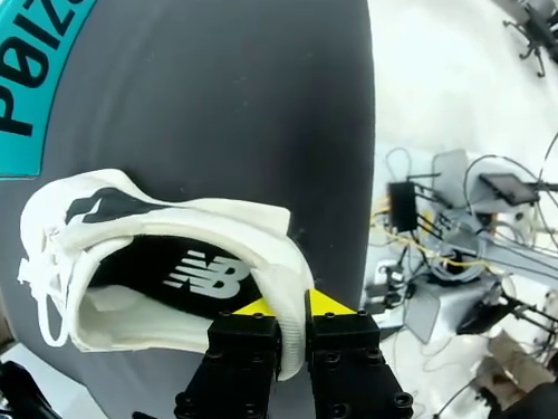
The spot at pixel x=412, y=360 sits 1.033 metres from the camera.
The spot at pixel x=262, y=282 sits 0.101 metres from the camera.
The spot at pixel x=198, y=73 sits 0.180 metres from the camera.
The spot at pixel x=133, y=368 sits 0.203 metres from the camera.
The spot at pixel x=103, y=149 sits 0.183 metres from the camera.
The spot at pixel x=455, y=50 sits 0.899 metres from the camera.
